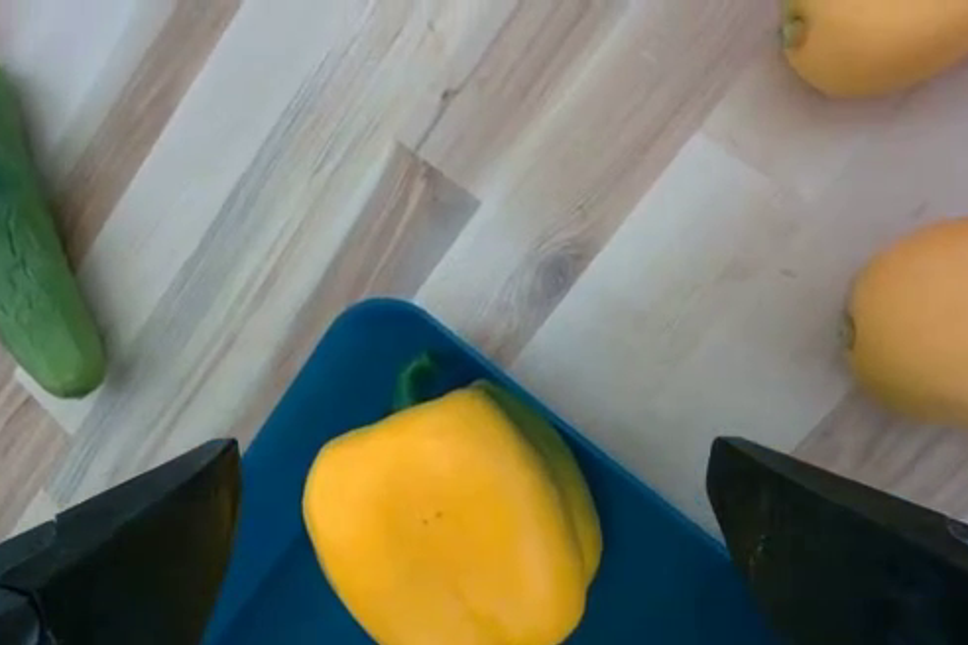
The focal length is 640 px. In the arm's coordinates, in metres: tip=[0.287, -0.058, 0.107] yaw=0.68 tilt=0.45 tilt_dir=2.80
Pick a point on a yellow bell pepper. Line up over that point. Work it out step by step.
Yellow bell pepper: at (451, 531)
Spot straight below the gripper: (510, 441)
Offset right in the image: about -0.015 m
Offset up in the image: about -0.023 m
Image right, in the arm's axes = (cos(yaw), sin(yaw)) = (cos(0.68), sin(0.68)) = (0.778, 0.629)
Image up, in the arm's axes = (-sin(yaw), cos(yaw)) = (-0.629, 0.778)
Move = offset right * image right + offset up * image up = -0.015 * (0.778, 0.629) + (-0.023) * (-0.629, 0.778) = (0.003, -0.027) m
Goal = tip + move = (0.287, -0.058) + (0.003, -0.027) = (0.290, -0.085) m
Distance to move = sqrt(0.003^2 + (-0.027)^2) = 0.027 m
Lined up before moving (within 0.02 m)? 0.027 >= 0.02, so no
